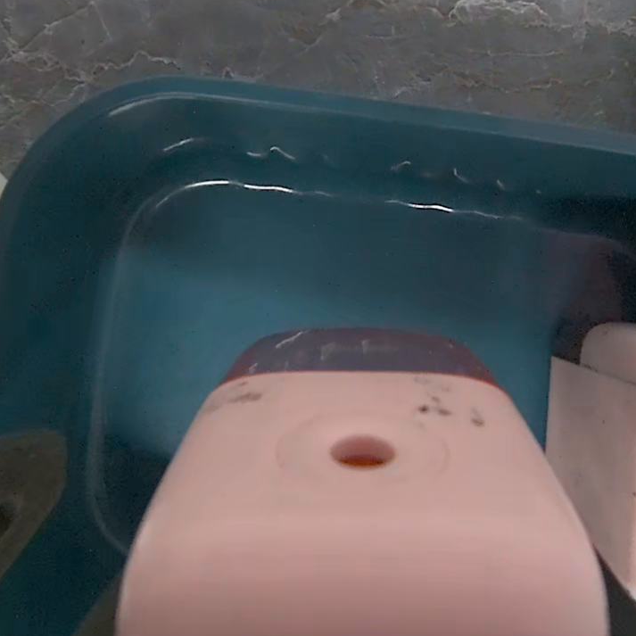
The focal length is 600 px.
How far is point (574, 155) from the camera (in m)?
0.177
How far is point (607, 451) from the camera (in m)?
0.170
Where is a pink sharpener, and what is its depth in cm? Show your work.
Pixel: (361, 632)
Edge pixels: (128, 560), (596, 560)
Apparent span = 596 - 128 = 468 px
Physical span ≈ 5.7 cm
Distance = focal length × physical span / apparent span = 600 × 5.7 / 468 = 7.3 cm
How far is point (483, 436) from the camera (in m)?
0.086
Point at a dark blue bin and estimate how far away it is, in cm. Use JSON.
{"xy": [212, 213], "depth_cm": 22.4}
